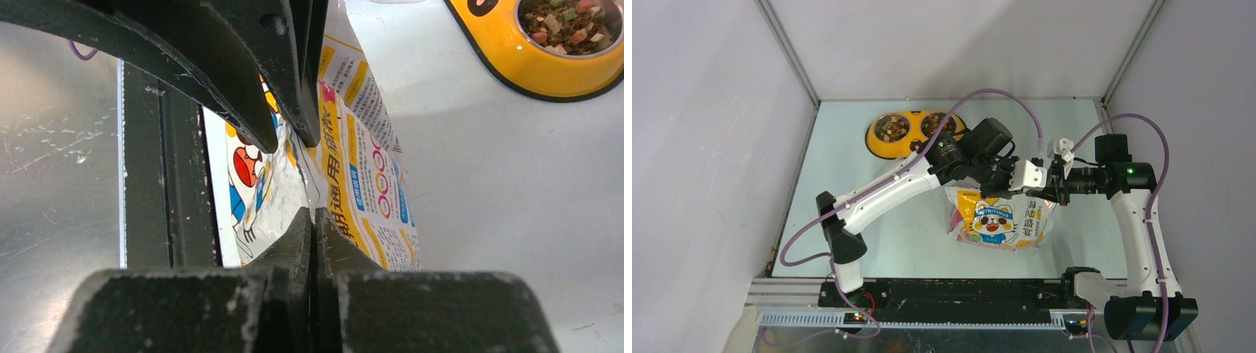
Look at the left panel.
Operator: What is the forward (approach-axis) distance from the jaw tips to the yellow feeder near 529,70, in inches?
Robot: The forward offset of the yellow feeder near 529,70 from the gripper's fingertips along the tool axis is 11.9 in.
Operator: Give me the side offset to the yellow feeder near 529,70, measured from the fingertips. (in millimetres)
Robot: Lining my fingers up with the yellow feeder near 529,70 takes a sideways move of 294 mm right.
